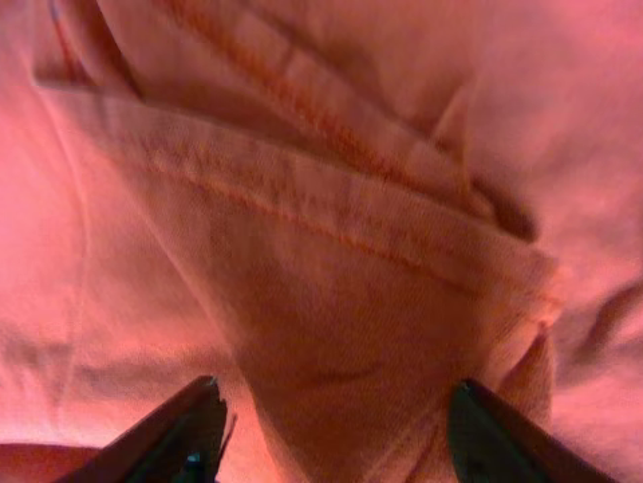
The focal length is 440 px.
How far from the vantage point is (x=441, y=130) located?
0.420 ft

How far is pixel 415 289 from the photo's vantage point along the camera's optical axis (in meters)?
0.119

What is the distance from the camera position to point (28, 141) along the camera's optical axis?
0.480 feet

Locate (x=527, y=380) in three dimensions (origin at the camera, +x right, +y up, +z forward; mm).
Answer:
(58, -39, 121)

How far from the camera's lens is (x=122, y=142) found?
134 mm

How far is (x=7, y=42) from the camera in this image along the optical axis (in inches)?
5.90

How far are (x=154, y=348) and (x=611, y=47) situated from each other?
6.35 inches

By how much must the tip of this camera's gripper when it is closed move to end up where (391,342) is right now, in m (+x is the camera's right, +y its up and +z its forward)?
(0.017, 0.007, 0.024)

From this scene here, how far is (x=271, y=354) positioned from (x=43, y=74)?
0.387 feet

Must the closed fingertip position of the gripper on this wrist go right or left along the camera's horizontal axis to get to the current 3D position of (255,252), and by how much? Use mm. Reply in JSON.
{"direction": "left", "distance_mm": 22}

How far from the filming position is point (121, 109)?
0.134 m

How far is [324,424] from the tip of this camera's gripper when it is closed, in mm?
32

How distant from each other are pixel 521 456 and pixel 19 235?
165 millimetres

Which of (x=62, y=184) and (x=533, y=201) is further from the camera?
(x=62, y=184)

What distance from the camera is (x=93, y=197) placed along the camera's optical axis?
14.3cm

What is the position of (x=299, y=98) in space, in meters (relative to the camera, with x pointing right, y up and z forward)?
(-0.006, 0.042, 0.129)

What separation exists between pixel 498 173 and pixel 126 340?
0.417ft

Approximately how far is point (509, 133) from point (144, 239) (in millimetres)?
116

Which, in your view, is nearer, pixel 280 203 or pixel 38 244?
pixel 280 203

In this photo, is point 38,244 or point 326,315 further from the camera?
point 38,244

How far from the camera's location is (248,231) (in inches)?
4.97

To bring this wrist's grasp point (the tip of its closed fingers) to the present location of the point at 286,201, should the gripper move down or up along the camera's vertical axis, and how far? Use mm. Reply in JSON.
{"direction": "up", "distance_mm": 46}

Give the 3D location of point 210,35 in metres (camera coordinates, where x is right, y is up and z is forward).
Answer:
(-0.034, 0.063, 0.133)

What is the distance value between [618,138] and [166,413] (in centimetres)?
13.1

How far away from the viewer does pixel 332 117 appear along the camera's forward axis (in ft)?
0.416
